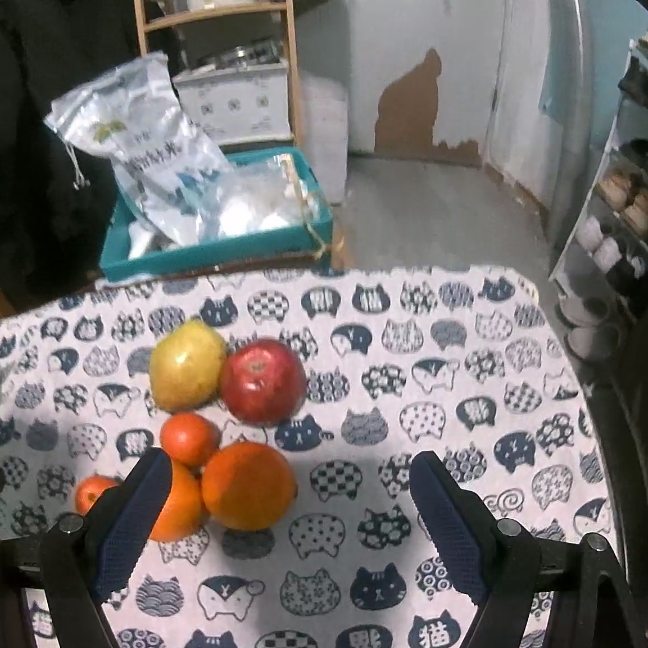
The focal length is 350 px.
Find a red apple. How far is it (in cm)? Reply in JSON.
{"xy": [262, 379], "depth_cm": 25.3}
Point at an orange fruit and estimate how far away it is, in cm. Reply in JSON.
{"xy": [249, 488], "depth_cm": 21.3}
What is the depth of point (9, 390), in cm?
28.9
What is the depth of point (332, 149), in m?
0.93
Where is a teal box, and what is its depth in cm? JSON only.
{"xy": [293, 239], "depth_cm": 46.4}
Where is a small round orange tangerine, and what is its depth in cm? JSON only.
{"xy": [184, 513], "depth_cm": 20.7}
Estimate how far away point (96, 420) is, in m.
0.29
